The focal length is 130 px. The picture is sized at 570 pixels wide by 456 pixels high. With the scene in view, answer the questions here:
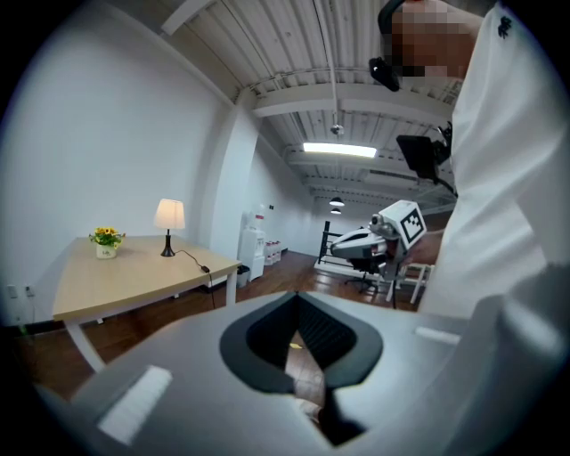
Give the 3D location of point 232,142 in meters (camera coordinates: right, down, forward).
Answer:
(-0.699, -1.058, 1.471)

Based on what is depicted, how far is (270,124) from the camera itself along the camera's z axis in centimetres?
242.6

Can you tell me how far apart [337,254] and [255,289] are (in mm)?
1869

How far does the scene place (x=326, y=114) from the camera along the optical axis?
1.905 metres

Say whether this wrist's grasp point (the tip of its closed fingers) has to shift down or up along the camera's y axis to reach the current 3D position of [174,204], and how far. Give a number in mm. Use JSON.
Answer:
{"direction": "up", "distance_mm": 175}

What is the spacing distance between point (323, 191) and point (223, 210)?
4.081 meters

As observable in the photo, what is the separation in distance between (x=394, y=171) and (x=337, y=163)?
138.4cm

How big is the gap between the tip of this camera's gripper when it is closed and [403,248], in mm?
234

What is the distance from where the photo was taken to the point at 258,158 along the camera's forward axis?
2338 mm

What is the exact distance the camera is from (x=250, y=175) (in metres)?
2.204

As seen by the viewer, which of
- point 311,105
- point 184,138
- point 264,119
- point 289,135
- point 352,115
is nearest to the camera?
point 184,138

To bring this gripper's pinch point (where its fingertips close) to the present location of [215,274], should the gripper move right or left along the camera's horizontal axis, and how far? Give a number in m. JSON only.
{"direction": "left", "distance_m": 0.405}

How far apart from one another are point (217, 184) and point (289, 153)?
2.585 m

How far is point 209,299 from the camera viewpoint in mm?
1362

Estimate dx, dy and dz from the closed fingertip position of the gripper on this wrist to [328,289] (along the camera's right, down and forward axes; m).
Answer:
(0.688, 1.054, 2.040)

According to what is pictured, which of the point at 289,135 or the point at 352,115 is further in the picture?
the point at 289,135

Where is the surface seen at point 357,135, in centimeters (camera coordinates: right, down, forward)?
(137.3, -177.5, 219.1)

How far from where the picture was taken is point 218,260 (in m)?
0.820

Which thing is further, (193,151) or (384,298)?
(384,298)

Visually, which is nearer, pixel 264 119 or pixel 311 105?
pixel 311 105

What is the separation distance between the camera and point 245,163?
1.770 metres

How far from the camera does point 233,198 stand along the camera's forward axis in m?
1.674

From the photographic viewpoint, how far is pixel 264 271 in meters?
2.535

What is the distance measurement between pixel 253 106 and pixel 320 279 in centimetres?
326.5

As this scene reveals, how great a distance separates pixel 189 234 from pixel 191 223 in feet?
0.455

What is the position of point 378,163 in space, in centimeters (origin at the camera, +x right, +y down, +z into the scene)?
(211.1, -144.3, 261.0)

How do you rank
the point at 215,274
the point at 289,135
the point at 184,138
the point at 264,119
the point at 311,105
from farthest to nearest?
the point at 289,135 → the point at 264,119 → the point at 311,105 → the point at 184,138 → the point at 215,274
